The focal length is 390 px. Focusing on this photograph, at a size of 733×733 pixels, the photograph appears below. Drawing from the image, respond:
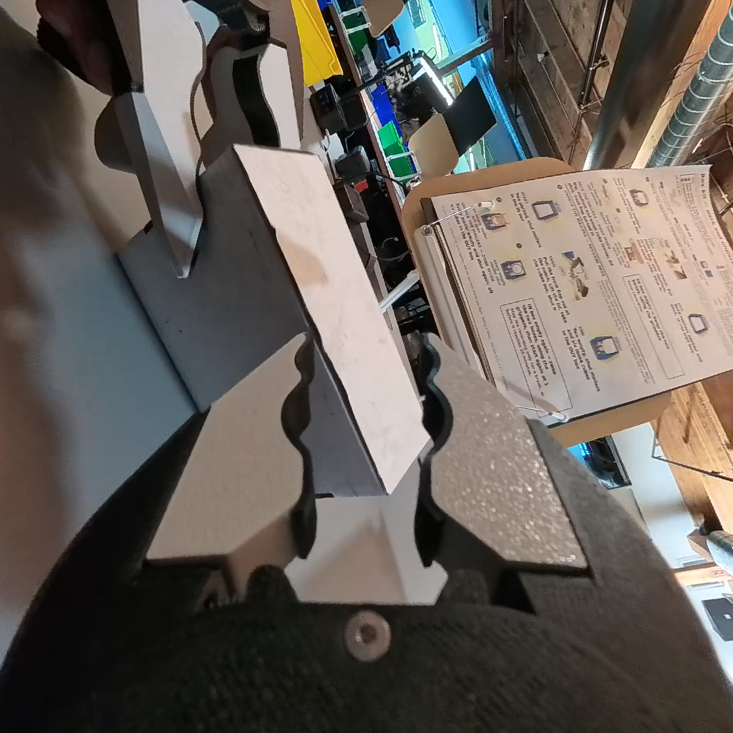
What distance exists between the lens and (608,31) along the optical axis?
13.796 feet

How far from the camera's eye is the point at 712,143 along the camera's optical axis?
3567 mm

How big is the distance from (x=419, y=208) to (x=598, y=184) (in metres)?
0.234

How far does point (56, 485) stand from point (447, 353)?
0.149 meters

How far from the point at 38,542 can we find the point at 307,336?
0.116 m

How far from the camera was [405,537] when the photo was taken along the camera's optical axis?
457mm

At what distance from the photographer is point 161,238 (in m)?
0.161

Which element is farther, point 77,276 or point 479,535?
point 77,276

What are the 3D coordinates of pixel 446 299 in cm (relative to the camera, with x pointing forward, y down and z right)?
(41.1, -7.1, 8.5)

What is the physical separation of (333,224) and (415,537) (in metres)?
0.420

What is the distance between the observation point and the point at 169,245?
160 millimetres

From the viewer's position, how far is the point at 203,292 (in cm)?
17.7

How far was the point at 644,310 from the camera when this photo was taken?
0.447m

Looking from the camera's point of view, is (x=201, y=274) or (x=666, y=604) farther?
(x=201, y=274)

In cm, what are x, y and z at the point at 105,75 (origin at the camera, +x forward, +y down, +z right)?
(14.3, -10.6, -9.5)

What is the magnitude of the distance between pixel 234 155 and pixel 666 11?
12.199 ft

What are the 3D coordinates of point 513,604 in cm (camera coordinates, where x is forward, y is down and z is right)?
(6.4, 4.0, 2.5)

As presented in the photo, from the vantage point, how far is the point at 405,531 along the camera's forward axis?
462mm

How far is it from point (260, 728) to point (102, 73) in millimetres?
197

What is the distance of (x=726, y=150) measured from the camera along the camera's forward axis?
3.470 metres
